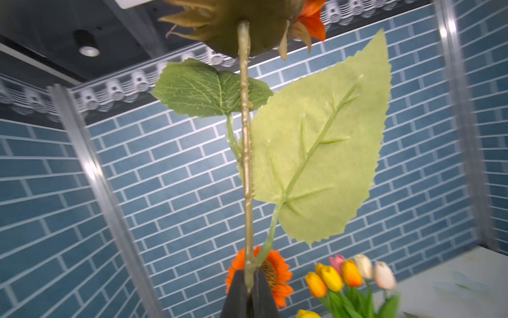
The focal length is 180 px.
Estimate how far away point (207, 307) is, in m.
0.631
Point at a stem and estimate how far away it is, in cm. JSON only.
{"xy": [246, 123], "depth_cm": 8.6}
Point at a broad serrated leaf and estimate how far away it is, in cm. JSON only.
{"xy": [318, 125], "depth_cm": 8.5}
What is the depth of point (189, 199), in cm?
58.8
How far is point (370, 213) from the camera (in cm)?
64.3
